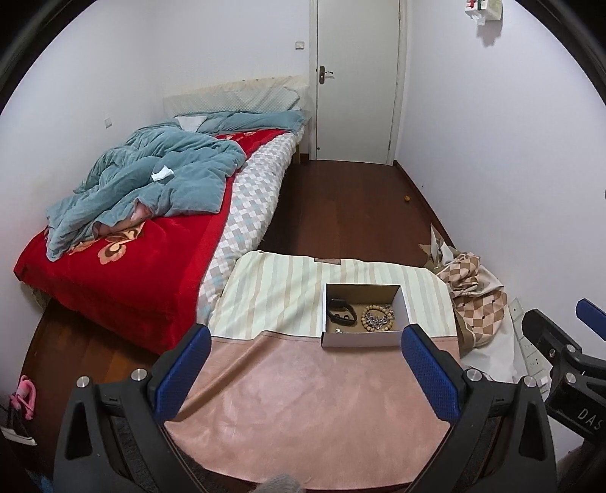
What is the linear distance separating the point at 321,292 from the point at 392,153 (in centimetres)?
227.9

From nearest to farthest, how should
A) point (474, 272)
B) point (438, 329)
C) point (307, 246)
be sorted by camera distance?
point (438, 329)
point (474, 272)
point (307, 246)

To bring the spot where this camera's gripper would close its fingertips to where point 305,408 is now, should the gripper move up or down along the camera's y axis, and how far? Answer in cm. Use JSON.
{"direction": "down", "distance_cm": 24.6}

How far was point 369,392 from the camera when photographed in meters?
0.385

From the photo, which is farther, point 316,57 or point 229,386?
point 316,57

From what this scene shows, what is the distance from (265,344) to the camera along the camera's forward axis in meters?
0.448

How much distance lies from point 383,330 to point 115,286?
2.403 feet

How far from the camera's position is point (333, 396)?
383mm

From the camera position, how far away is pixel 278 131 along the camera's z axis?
154.5 centimetres

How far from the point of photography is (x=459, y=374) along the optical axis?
66mm

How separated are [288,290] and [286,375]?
211 mm

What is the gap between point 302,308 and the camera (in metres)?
0.515

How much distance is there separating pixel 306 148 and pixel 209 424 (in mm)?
2467

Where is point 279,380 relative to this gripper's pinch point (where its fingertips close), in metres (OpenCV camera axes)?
(-0.050, 0.206, 0.277)

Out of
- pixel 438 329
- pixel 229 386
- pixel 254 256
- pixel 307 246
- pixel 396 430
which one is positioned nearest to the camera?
pixel 396 430

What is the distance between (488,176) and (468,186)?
0.663 ft

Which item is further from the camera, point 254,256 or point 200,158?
point 200,158

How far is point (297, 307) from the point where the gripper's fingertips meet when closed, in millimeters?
390

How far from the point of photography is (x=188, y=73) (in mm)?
1602

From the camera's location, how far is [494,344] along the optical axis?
2.167 ft

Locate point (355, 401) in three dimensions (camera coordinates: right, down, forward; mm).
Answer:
(97, 274, 374)

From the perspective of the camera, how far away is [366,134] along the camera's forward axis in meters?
2.126

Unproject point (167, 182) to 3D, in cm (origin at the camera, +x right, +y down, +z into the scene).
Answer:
(-53.5, -28.7, 75.6)

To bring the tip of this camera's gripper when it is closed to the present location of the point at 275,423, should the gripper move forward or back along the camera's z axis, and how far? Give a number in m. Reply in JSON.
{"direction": "forward", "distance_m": 0.212}

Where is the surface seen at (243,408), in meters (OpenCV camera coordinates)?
(-0.116, 0.286, 0.361)

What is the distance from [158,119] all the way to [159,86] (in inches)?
15.97

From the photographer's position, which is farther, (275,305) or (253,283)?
(253,283)
